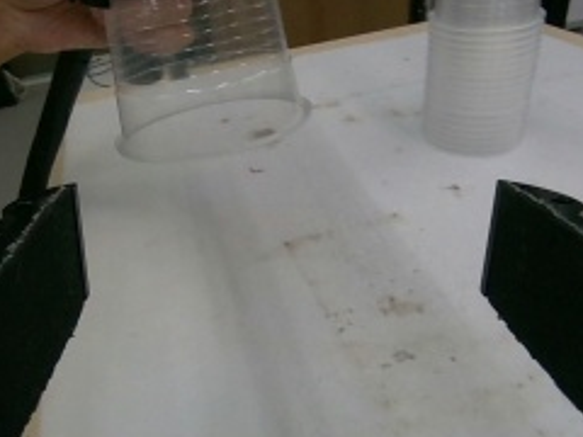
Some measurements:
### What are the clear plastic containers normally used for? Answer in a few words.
Holding drinks

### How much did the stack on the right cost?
The photo doesn't show a price, so I can't tell.

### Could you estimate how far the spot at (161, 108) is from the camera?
5.9 inches

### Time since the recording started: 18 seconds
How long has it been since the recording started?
It has been 18 seconds since the recording started.

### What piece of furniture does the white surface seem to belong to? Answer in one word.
Table

